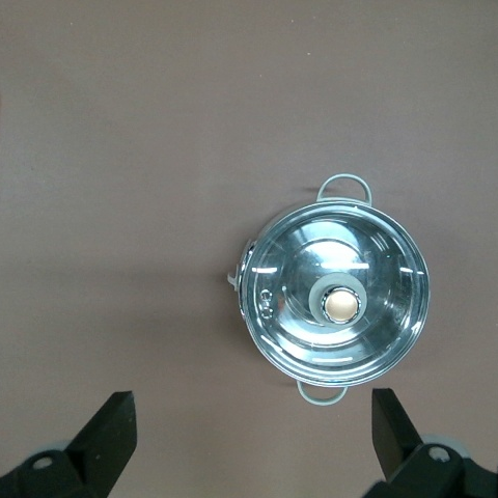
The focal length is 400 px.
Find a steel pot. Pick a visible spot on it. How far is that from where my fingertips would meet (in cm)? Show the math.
Where the fingertips would meet: at (254, 396), depth ≈ 16.4 cm
Steel pot: at (330, 282), depth ≈ 48.0 cm
Forward = object depth - fingertip depth = 48.0 - 16.4 = 31.6 cm
Right of the fingertips ≈ 7.0 cm
Down from the fingertips ≈ -2.1 cm
Distance = √(forward² + right² + down²) = √(31.6² + 7.0² + (-2.1)²) = 32.4 cm
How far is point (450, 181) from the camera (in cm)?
63.1
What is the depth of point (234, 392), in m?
0.662
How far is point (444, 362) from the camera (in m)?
0.656
